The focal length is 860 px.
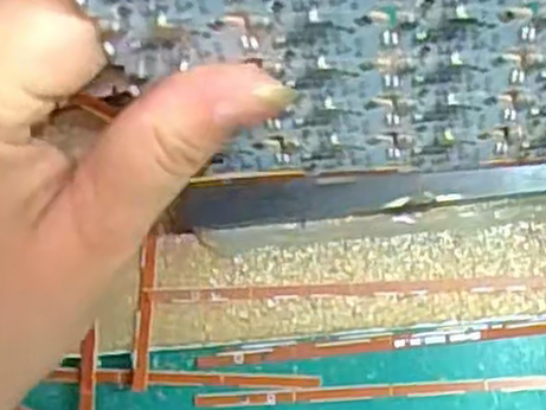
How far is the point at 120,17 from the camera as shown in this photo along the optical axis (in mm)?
181

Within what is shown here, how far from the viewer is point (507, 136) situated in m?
0.23

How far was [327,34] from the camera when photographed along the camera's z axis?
0.19m

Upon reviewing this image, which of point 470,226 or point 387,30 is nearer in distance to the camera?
point 387,30

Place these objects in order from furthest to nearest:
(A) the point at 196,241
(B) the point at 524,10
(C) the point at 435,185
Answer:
(A) the point at 196,241 > (C) the point at 435,185 > (B) the point at 524,10

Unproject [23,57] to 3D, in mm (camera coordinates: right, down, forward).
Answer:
(-47, -28, 184)

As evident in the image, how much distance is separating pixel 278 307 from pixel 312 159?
0.168ft

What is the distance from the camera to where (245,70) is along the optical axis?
0.643 ft

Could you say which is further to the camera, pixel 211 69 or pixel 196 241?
pixel 196 241

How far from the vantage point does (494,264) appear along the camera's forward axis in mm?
257

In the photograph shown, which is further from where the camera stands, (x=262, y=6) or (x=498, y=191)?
(x=498, y=191)

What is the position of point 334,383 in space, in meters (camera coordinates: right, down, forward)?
(0.019, 0.055, 0.268)

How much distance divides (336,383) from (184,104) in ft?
0.37

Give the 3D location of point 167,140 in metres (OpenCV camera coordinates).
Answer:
(-0.022, -0.014, 0.199)

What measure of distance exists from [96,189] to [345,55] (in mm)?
61

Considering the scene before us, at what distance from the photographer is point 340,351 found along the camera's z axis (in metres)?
0.27

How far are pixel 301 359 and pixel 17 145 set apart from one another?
116mm

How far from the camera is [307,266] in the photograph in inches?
10.45

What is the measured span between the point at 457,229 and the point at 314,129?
0.06 metres

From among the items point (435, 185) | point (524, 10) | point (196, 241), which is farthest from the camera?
point (196, 241)

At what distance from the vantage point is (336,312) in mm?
262

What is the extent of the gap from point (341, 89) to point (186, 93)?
0.118 feet

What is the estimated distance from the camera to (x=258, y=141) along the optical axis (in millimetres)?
231
